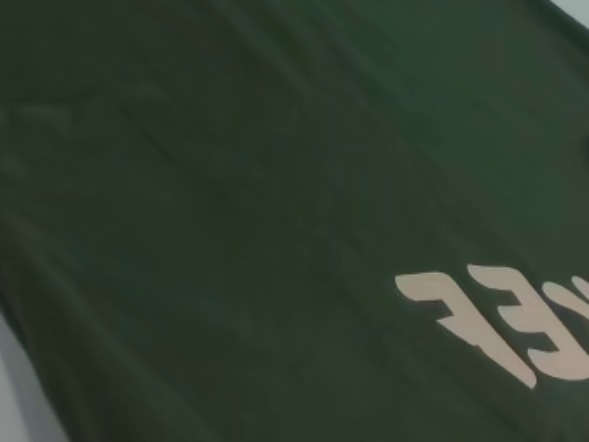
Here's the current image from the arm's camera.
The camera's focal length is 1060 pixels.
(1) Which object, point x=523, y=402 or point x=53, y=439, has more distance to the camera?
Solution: point x=523, y=402
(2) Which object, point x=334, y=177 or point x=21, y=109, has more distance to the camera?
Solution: point x=334, y=177
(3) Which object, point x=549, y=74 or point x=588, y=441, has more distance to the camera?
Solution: point x=549, y=74
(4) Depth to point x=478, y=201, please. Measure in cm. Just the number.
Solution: 45.1
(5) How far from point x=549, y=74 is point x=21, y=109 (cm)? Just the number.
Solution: 35.1
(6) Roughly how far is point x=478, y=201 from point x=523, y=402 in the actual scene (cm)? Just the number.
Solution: 11.1
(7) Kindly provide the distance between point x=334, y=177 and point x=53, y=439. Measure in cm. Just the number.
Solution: 18.2
